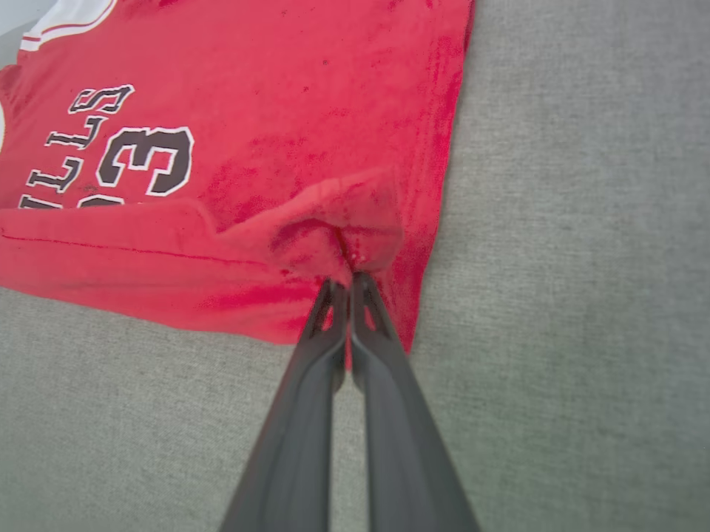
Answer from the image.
Give me the depth of the surface at (455, 211).
Answer:
15.1 cm.
the camera and the surface at (163, 368) more than 10 cm apart? (yes/no)
Answer:
Yes.
Measure the straight-line distance from the surface at (455, 211) to the surface at (535, 417).
Answer:
8.1 cm.
Which lies at the greater depth: the surface at (180, 230) or the surface at (627, 422)?
Answer:
The surface at (180, 230).
please estimate depth for the surface at (506, 83)
Answer:
16.2 cm.
How far back from the lens is the surface at (486, 256)?
Answer:
14.3 cm.
What is the distance between the camera and the surface at (535, 417)?
Answer:
12.6 cm.
